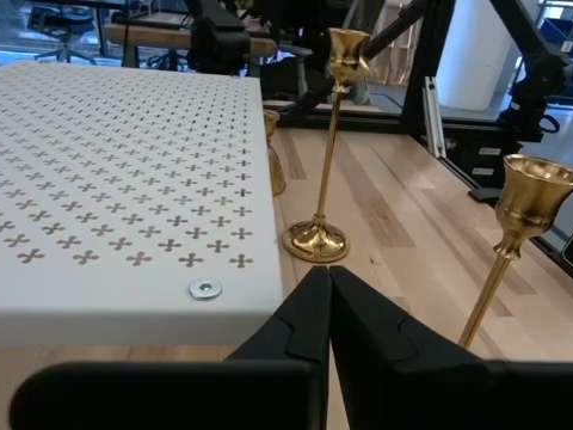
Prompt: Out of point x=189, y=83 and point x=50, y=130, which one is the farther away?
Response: Point x=189, y=83.

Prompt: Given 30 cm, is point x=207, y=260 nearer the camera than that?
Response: Yep.

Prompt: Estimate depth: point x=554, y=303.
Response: ~35.3 cm.

